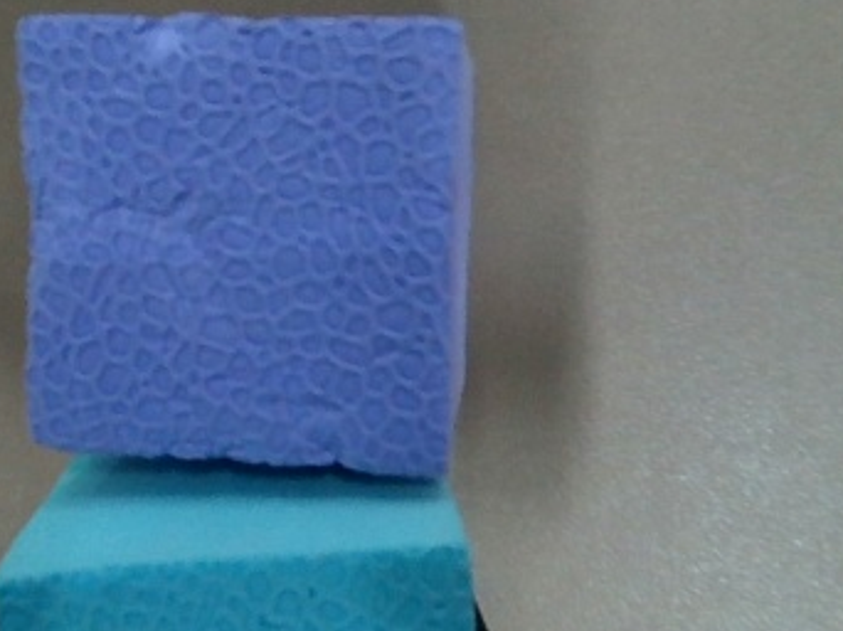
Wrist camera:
the purple block at pixel <247, 252> how wide
(Unit: inches)
If it isn't there, say n/a.
2.1 inches
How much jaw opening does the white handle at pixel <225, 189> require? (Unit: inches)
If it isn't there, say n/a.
n/a
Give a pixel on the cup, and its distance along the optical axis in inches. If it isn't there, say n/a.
n/a
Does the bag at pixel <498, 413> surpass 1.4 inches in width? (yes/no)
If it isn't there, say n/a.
n/a
